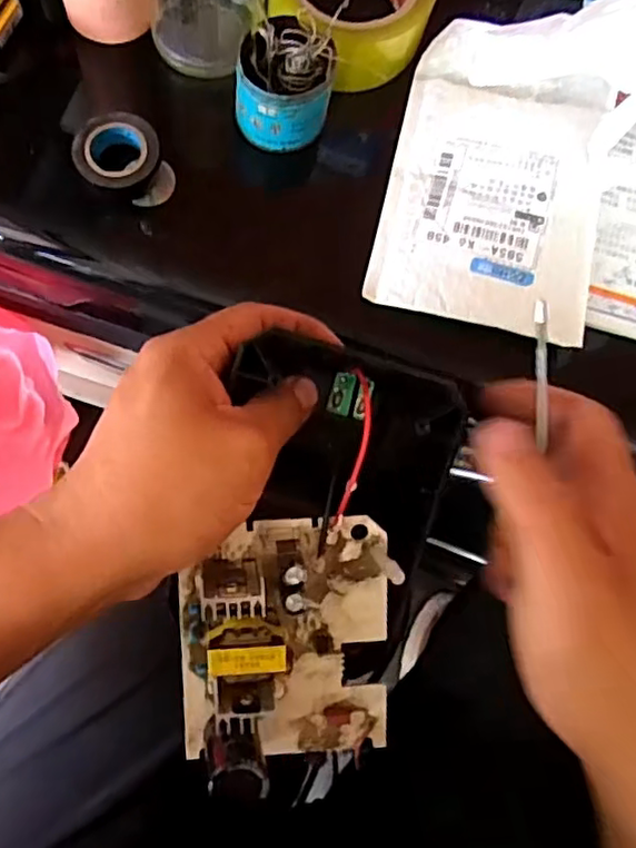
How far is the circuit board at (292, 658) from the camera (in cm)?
26.4
